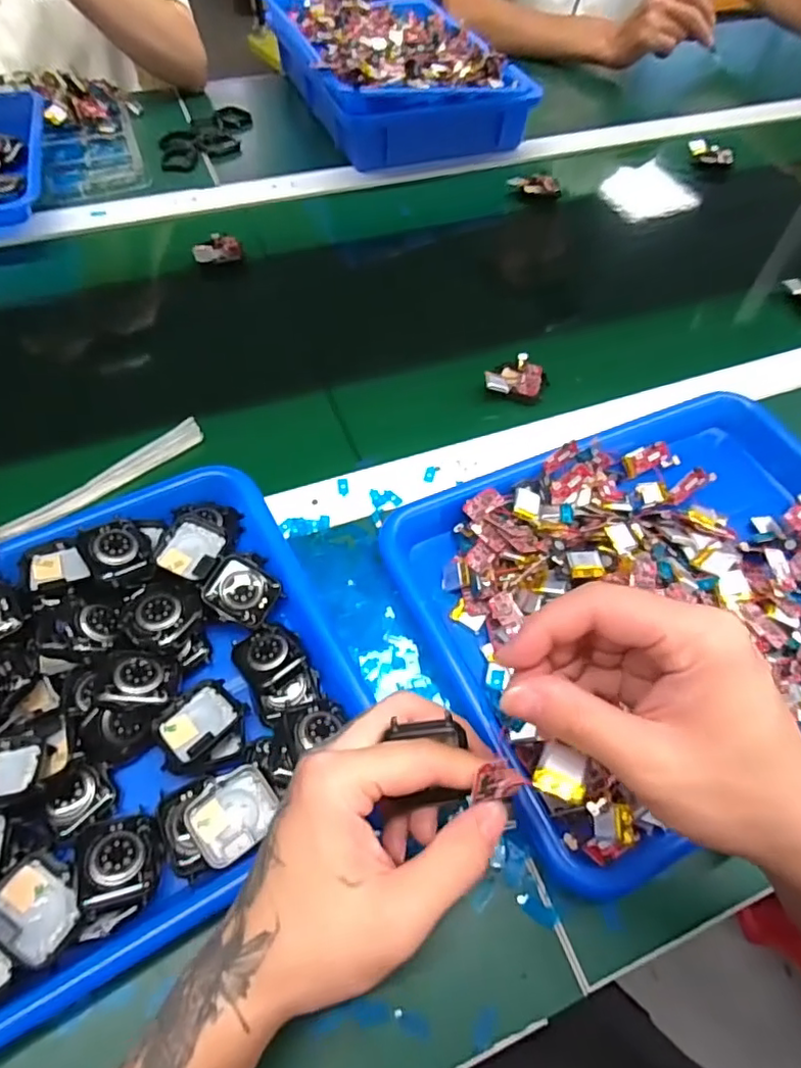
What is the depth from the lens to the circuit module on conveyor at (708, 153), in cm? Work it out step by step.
Opposite edges: (688, 149), (734, 158)
Real size across the view ≈ 6.1 cm
Size in pixels = √((734 − 688)² + (158 − 149)²) = 47 px
Focal length ≈ 590 px
Depth = focal length × real size ÷ size in pixels = 590 × 6.1 ÷ 47 = 76.6 cm
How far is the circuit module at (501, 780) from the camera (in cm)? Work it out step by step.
Opposite edges: (473, 782), (524, 782)
Real size across the view ≈ 2.1 cm
Size in pixels = 524 − 473 = 51 px
Depth = focal length × real size ÷ size in pixels = 590 × 2.1 ÷ 51 = 24.3 cm
